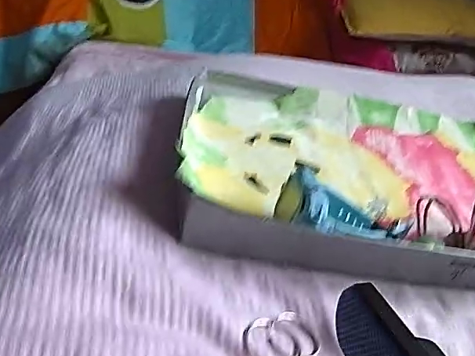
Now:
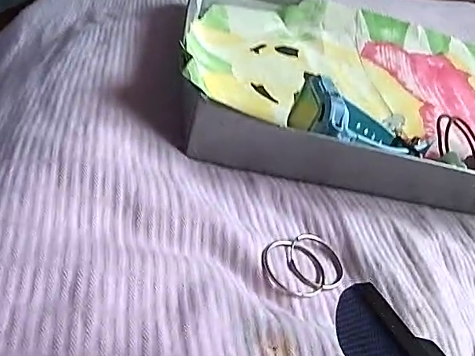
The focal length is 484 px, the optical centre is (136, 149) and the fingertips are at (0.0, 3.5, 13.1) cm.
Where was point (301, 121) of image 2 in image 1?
[285, 211]
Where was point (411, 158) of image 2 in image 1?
[388, 243]
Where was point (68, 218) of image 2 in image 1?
[72, 302]
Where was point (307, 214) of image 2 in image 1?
[288, 296]
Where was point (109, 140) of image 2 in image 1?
[110, 233]
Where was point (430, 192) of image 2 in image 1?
[408, 271]
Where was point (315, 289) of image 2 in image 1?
out of view
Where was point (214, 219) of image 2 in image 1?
[202, 303]
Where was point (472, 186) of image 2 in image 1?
[447, 264]
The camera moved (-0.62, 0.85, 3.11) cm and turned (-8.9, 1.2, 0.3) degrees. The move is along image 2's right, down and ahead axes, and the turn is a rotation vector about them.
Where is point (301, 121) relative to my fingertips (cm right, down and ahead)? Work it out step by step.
Same point in image 1: (285, 211)
Lens distortion: small
Corrected for the turn = (285, 211) rotated by (8.9, -1.2, -0.3) degrees = (273, 135)
Parallax in x = 273 − 301 = -28 px
Pixels from centre = 273 − 136 = 137 px
Depth = (focal length × move right − pixels from centre × move ahead) ÷ parallax = (484 × (-0.62) − 137 × 3.11) ÷ (-28) = (-300.08 − 426.07) ÷ (-28) = -726.15 ÷ (-28) = 25.9 cm
Right of the camera ≈ 9.2 cm
Down from the camera ≈ -1.6 cm
From the fingertips = (right, down, depth) − fingertips = (9.2, -1.6, 25.9) − (0.0, 3.5, 13.1) = (9.2, -5.1, 12.8) cm
Between the fingers? no
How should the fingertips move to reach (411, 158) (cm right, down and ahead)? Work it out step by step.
Same point in image 1: (388, 243)
Lens distortion: too large to triangulate
Depth ≈ 22.5 cm
Right of the camera ≈ 14.5 cm
Down from the camera ≈ 0.5 cm
From the fingertips = (right, down, depth) − fingertips = (14.5, 0.5, 22.5) − (0.0, 3.5, 13.1) = (14.5, -3.0, 9.4) cm
Between the fingers? no
